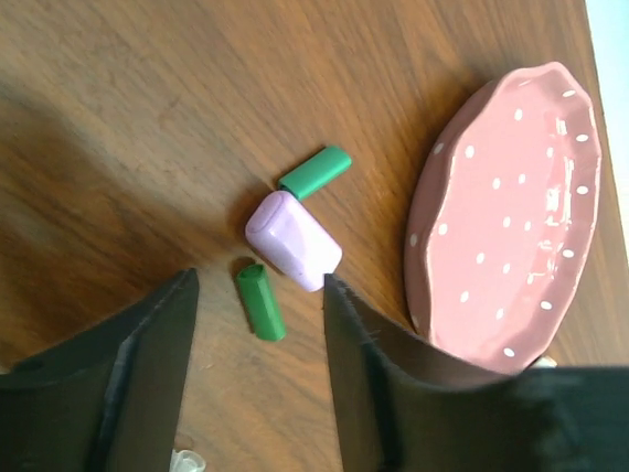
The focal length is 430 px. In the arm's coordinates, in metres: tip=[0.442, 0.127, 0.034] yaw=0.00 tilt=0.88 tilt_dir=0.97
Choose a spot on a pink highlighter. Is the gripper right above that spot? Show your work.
Pink highlighter: pixel (284, 232)
Going straight down, the gripper lands at: (229, 267)
Gap right in the image ≈ 0.013 m
Gap up in the image ≈ 0.015 m
Image right, in the arm's axes = (cos(yaw), sin(yaw)) = (cos(0.00), sin(0.00)) = (1.000, 0.000)
Image up, in the arm's axes = (-sin(yaw), cos(yaw)) = (0.000, 1.000)
Move = gap right × image right + gap up × image up = 0.013 × (1.000, 0.000) + 0.015 × (0.000, 1.000) = (0.013, 0.015) m
Target = tip + move = (0.442, 0.127) + (0.013, 0.015) = (0.455, 0.142) m
Length of the move = √(0.013² + 0.015²) = 0.01985 m
Lined up (within 0.02 m)? 0.01985 < 0.02, so yes
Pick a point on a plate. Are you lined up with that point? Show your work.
Plate: pixel (502, 218)
Going straight down, the gripper lands at: (229, 267)
Gap right in the image ≈ 0.181 m
Gap up in the image ≈ 0.003 m
Image right, in the arm's axes = (cos(yaw), sin(yaw)) = (cos(0.00), sin(0.00)) = (1.000, 0.000)
Image up, in the arm's axes = (-sin(yaw), cos(yaw)) = (0.000, 1.000)
Move = gap right × image right + gap up × image up = 0.181 × (1.000, 0.000) + 0.003 × (0.000, 1.000) = (0.181, 0.003) m
Target = tip + move = (0.442, 0.127) + (0.181, 0.003) = (0.623, 0.130) m
Length of the move = √(0.181² + 0.003²) = 0.181 m
Lined up (within 0.02 m)? 0.181 ≥ 0.02, so no
